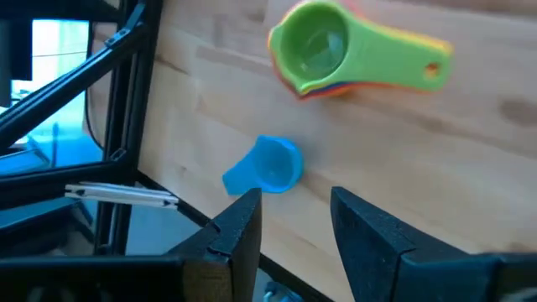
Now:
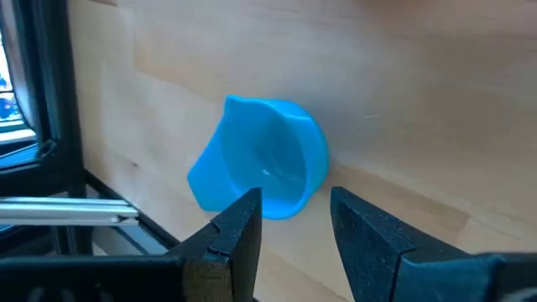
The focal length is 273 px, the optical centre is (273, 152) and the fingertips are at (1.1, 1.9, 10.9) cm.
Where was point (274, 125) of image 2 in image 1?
[280, 151]
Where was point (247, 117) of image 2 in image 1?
[269, 144]
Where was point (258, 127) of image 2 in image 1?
[272, 151]
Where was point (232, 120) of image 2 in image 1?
[260, 147]
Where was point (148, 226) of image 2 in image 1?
[185, 209]
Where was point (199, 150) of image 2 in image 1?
[232, 160]
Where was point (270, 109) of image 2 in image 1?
[280, 141]
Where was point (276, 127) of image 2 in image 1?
[280, 152]
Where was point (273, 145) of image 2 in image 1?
[278, 157]
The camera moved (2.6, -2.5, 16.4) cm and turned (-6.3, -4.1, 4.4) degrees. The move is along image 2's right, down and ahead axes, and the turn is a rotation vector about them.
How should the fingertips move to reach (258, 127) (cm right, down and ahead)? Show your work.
In image 1: (272, 151)
Lens distortion: small
Corrected for the turn = (272, 151) rotated by (6.3, 4.1, -4.4) degrees = (290, 120)
Parallax in x = 290 − 258 = 32 px
Pixels from centre = 290 − 273 = 17 px
Depth = (focal length × move right − pixels from centre × move ahead) / parallax = (273 × 2.6 − 17 × 16.4) / 32 = (709.8 − 278.8) / 32 = 431 / 32 = 13.5 cm
Right of the camera = (x − centre x) × depth / focal length = (258 − 273) × 13.5 / 273 = -0.7 cm
Down from the camera = (y − centre y) × depth / focal length = (127 − 152) × 13.5 / 273 = -1.2 cm
From the fingertips = (right, down, depth) − fingertips = (-0.7, -1.2, 13.5) − (1.1, 1.9, 10.9) = (-1.8, -3.1, 2.6) cm
Is that point where the fingertips would close? no
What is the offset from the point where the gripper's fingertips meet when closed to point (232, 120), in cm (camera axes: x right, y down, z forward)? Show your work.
In image 1: (260, 147)
Lens distortion: small
Corrected for the turn = (260, 147) rotated by (6.3, 4.1, -4.4) degrees = (278, 117)
Parallax in x = 278 − 232 = 46 px
Pixels from centre = 278 − 273 = 5 px
Depth = (focal length × move right − pixels from centre × move ahead) / parallax = (273 × 2.6 − 5 × 16.4) / 46 = (709.8 − 82) / 46 = 627.8 / 46 = 13.6 cm
Right of the camera = (x − centre x) × depth / focal length = (232 − 273) × 13.6 / 273 = -2.0 cm
Down from the camera = (y − centre y) × depth / focal length = (120 − 152) × 13.6 / 273 = -1.6 cm
From the fingertips = (right, down, depth) − fingertips = (-2.0, -1.6, 13.6) − (1.1, 1.9, 10.9) = (-3.1, -3.5, 2.7) cm
Is that point where the fingertips would close? no
